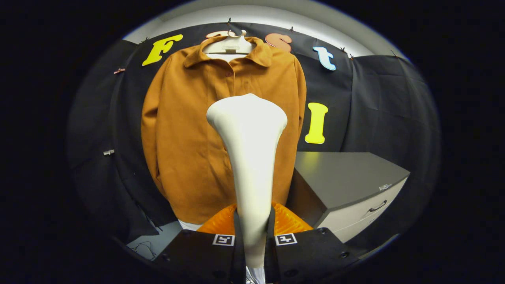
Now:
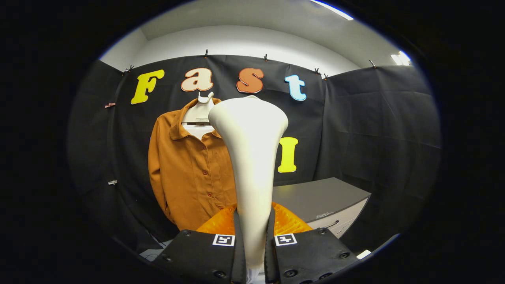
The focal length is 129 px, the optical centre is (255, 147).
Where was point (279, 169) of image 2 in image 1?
[306, 139]
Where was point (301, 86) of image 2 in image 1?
[330, 58]
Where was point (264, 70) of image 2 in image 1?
[292, 37]
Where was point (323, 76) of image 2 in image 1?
[349, 56]
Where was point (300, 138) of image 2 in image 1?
[330, 107]
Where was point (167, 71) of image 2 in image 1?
[186, 35]
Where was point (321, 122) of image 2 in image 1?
[350, 95]
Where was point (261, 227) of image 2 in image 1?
moved
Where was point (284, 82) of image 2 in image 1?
[312, 50]
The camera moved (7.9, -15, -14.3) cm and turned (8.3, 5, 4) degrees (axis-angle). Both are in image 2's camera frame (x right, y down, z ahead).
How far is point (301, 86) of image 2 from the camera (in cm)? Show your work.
In image 1: (330, 58)
Lens distortion: too large to triangulate
Estimated depth ≈ 94.3 cm
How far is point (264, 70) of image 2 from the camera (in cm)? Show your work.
In image 1: (292, 37)
Lens distortion: too large to triangulate
Estimated depth ≈ 85.9 cm
